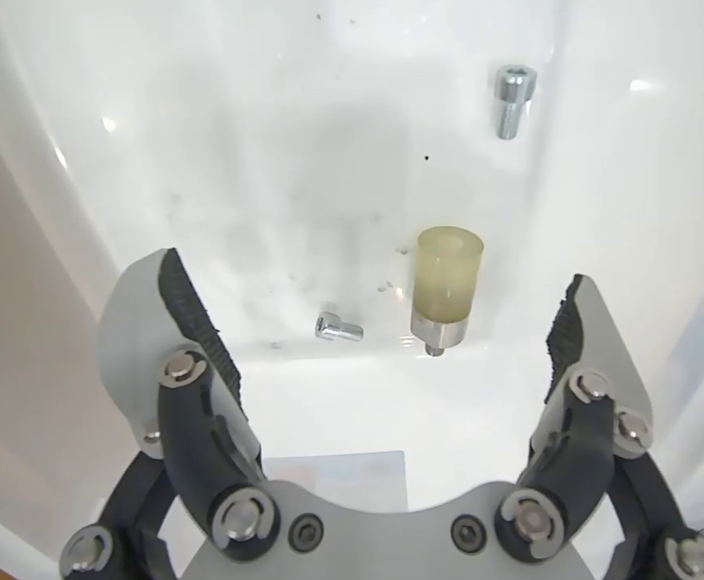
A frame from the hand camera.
Query: camera to the short bolt located at x=336, y=327 distance pls
Give it in millimeters.
Result: 184 millimetres.
Query: Can you tell how much farther the camera is from the white plastic tray located at x=2, y=77 than from the spot at pixel x=199, y=402? Give it in millimeters.
Result: 44 millimetres.
Query: How far does the spot at pixel x=345, y=120 lie from the point of view of this shot? Give it in millimeters.
Result: 128 millimetres.
Query: The longer socket-head bolt located at x=512, y=96 or the spot at pixel x=105, y=228, farther from camera?
Result: The spot at pixel x=105, y=228.
Query: Next: the spot at pixel x=513, y=214 or the spot at pixel x=617, y=104, which is closer to the camera?
Result: The spot at pixel x=617, y=104.
Query: From this vantage point, how far off is the spot at pixel x=105, y=145? Give it in millimeters.
Result: 140 millimetres.
Query: From this vantage point, how far off is the spot at pixel x=656, y=58? Give it in millimeters.
Result: 107 millimetres.
